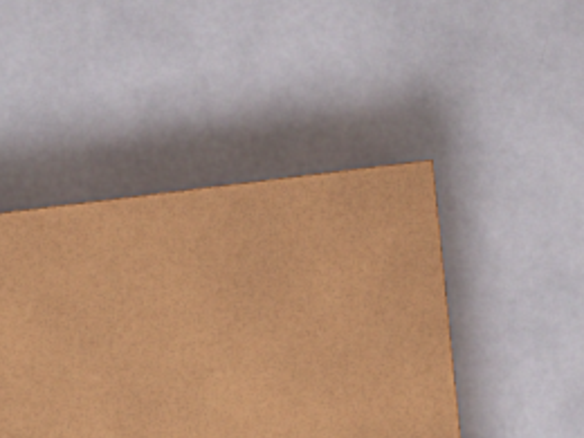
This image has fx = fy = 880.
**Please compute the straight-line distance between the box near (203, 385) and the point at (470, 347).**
~150 mm

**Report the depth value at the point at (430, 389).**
~379 mm

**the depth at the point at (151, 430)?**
~375 mm

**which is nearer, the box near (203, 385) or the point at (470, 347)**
the box near (203, 385)

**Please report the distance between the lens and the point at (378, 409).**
~378 mm

